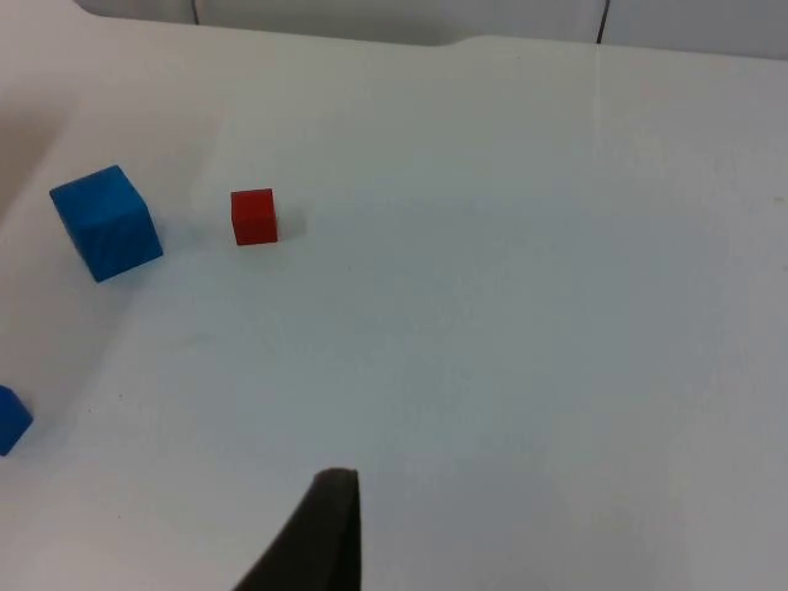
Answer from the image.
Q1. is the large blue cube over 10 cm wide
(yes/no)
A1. no

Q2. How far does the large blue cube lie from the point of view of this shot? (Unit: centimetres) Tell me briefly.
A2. Its depth is about 49.3 cm.

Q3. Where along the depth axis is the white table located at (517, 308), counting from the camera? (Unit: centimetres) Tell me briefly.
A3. Approximately 51.5 cm.

